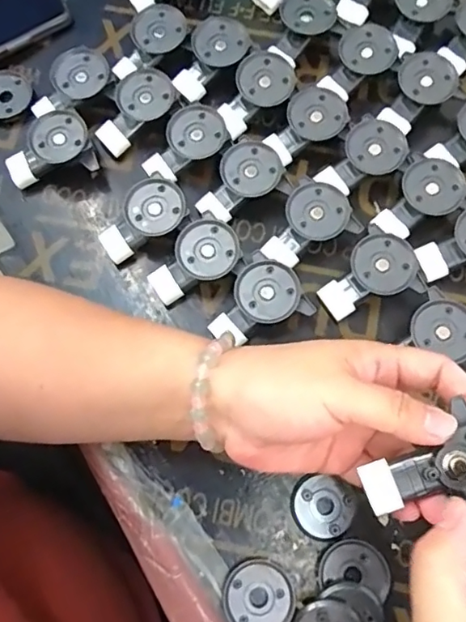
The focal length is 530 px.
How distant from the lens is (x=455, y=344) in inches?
13.69

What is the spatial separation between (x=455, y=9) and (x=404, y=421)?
346 millimetres

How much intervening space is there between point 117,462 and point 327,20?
0.365 m

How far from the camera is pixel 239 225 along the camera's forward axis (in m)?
0.398

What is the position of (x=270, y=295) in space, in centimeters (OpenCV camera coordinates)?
(2.5, -1.1, 36.1)

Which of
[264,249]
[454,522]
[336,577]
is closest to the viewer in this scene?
[454,522]

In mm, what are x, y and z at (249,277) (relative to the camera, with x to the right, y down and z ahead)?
(11, -23, 362)

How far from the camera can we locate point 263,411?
260 mm

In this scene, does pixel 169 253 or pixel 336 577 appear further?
pixel 169 253

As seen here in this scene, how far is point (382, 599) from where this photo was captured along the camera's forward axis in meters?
0.325

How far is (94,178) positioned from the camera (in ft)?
1.354

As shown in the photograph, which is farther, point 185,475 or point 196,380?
point 185,475

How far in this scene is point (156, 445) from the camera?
1.180 feet

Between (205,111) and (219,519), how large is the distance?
287 mm

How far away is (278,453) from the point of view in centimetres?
28.4

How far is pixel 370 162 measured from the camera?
1.269ft

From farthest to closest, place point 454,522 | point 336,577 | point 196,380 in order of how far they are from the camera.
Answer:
point 336,577, point 196,380, point 454,522

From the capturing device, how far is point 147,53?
418 mm

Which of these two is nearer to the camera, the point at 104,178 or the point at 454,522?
the point at 454,522

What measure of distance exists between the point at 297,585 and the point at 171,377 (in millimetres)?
164

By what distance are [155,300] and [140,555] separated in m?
0.170

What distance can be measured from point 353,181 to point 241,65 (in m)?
0.120

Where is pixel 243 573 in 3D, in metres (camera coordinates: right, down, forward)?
(0.007, 0.165, 0.330)
